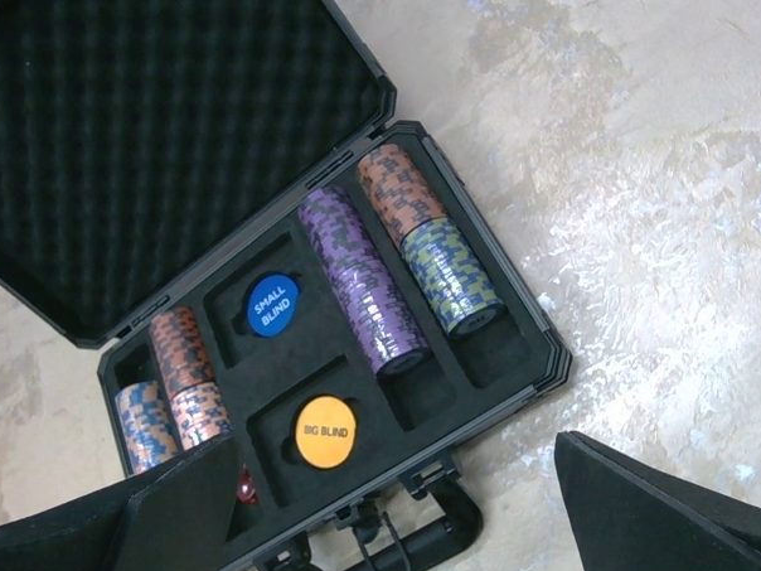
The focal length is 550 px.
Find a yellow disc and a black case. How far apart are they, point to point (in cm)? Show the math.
Yellow disc: pixel (324, 421), depth ≈ 37.7 cm
Black case: pixel (108, 139), depth ≈ 39.8 cm
Difference across the image ≈ 25.9 cm
Depth difference = 39.8 − 37.7 = 2.1 cm
Total distance = √(difference across the image² + depth difference²) = √(25.9² + 2.1²) = 26.0 cm
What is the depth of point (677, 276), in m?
0.338
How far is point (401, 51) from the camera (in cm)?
45.9
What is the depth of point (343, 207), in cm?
37.4
